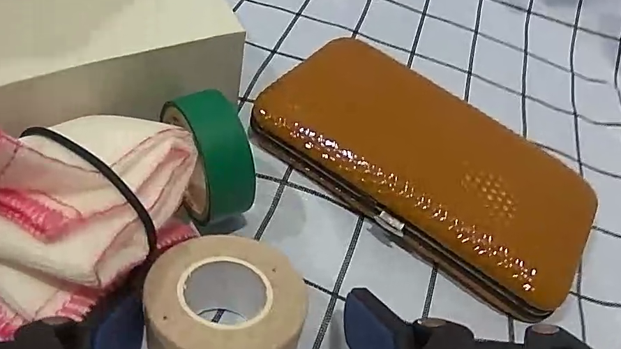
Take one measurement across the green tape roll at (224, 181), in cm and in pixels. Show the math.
Actual size ≈ 4.3 cm
Edge pixels: (194, 93), (228, 216)
Size in the image = √((228 − 194)² + (216 − 93)²) = 128 px
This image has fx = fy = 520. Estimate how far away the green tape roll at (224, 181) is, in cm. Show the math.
Distance from the camera = focal length × actual size / size in the image = 520 × 4.3 / 128 = 17.5 cm
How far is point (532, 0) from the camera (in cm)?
29.8
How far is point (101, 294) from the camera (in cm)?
13.9
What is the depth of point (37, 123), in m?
0.19
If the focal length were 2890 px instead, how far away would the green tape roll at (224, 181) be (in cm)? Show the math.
Distance from the camera = focal length × actual size / size in the image = 2890 × 4.3 / 128 = 97.1 cm
